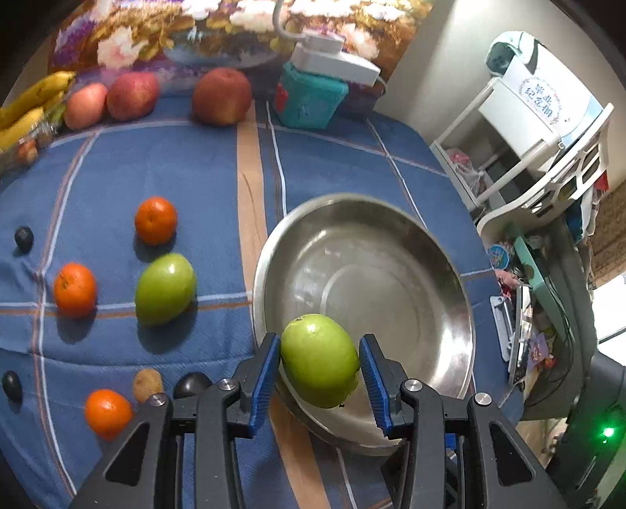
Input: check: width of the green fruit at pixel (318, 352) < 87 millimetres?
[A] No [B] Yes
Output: [B] Yes
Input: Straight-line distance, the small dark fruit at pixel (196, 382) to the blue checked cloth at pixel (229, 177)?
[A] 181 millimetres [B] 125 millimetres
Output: [A] 181 millimetres
